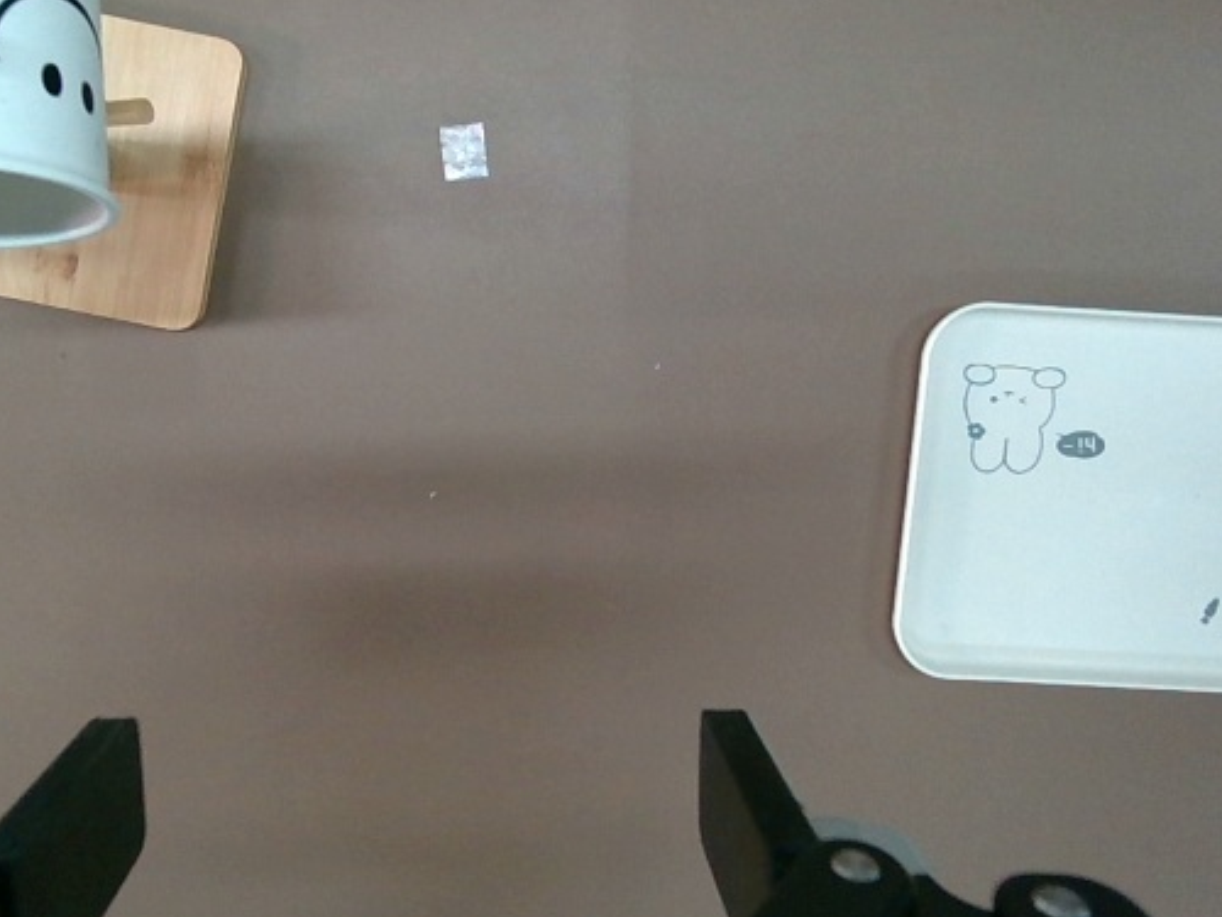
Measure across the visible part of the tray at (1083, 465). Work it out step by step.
Physical size ≈ 22.0 cm
Opposite edges: (1075, 684), (1094, 310)
Size in pixels = √((1094 - 1075)² + (684 - 310)²) = 374 px
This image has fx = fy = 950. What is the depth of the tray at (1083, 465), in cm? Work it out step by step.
Distance = focal length × physical size / size in pixels = 950 × 22.0 / 374 = 55.9 cm
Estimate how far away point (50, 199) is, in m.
0.299
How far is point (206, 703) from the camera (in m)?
0.551
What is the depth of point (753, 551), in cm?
54.7
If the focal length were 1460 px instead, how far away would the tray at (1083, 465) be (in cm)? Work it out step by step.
Distance = focal length × physical size / size in pixels = 1460 × 22.0 / 374 = 85.9 cm
